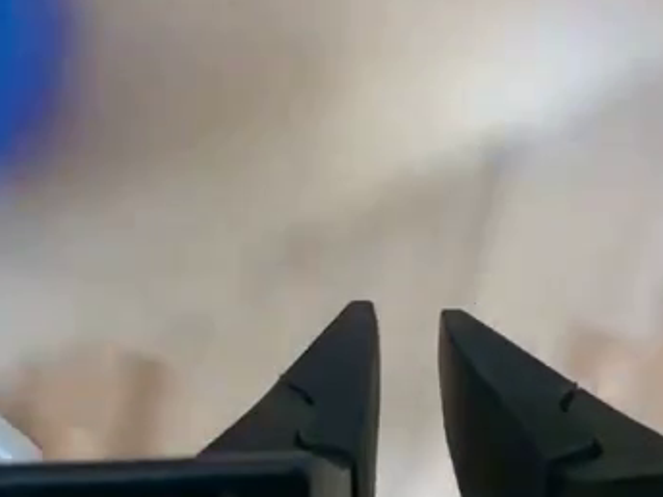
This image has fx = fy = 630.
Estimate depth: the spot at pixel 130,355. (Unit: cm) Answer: 38cm
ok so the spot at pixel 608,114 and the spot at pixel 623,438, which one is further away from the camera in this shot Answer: The spot at pixel 608,114
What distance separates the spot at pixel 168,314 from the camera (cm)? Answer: 37cm
